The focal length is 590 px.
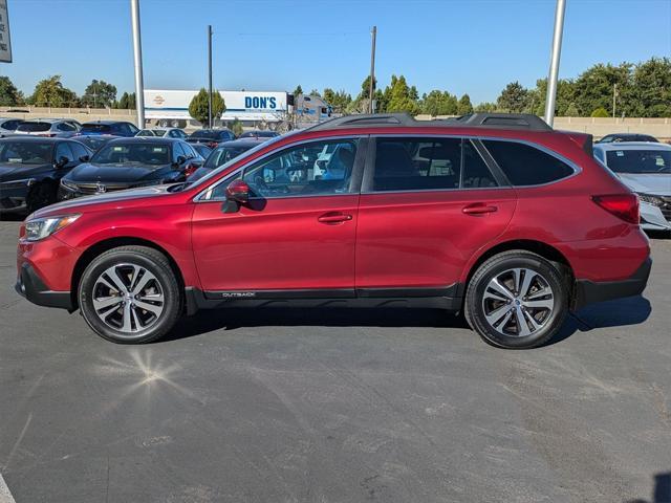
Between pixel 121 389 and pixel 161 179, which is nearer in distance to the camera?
pixel 121 389

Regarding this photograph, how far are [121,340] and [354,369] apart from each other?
1.94 m

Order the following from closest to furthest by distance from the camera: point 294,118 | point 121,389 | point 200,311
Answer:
point 121,389
point 200,311
point 294,118

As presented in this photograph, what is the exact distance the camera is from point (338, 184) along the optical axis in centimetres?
471

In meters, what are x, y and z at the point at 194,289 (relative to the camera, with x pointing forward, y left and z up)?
(4.73, 1.14, -0.31)

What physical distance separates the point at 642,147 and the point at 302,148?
900cm

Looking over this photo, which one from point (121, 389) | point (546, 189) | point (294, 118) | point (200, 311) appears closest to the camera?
point (121, 389)

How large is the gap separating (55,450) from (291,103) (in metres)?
52.4

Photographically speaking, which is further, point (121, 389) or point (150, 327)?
point (150, 327)

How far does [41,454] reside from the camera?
3180mm

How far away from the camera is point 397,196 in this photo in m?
4.68

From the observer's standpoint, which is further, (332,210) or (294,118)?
(294,118)

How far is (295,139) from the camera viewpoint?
476cm

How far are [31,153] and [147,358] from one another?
875 cm

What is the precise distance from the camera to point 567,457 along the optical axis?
10.5ft

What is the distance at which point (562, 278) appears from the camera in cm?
480

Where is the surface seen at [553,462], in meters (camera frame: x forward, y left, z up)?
(3.16, -1.17, -1.14)

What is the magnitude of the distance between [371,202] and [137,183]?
640 cm

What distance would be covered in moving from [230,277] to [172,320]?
60cm

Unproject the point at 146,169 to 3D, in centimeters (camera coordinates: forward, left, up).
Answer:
(1057, 340, 148)

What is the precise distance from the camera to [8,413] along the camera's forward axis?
362 cm

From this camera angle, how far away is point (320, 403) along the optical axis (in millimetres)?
3793

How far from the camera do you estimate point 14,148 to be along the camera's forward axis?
37.7 feet
